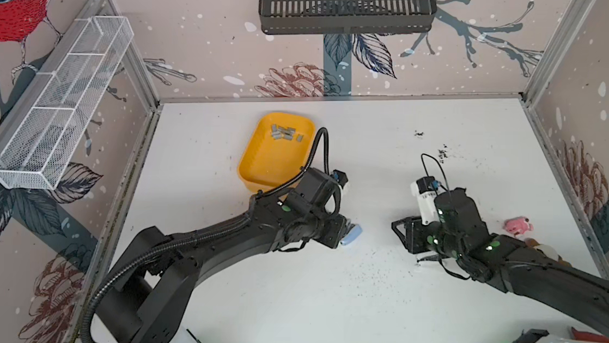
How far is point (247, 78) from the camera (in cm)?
122.7
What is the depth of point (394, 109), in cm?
123.2
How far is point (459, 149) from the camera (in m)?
1.108
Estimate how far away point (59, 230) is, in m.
0.853
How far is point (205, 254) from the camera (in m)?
0.490
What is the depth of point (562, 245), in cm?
90.9
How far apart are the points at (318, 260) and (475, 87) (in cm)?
74.3
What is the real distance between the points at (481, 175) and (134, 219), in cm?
89.7
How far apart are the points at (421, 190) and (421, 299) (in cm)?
25.2
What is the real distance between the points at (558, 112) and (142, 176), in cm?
117.2
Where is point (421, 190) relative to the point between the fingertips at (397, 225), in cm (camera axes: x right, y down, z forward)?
3.1, -8.9, -8.2
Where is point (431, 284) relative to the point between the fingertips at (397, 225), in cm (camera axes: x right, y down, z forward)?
7.2, 12.9, -0.4
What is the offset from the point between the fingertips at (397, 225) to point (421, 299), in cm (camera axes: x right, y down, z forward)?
4.8, 15.4, -1.9
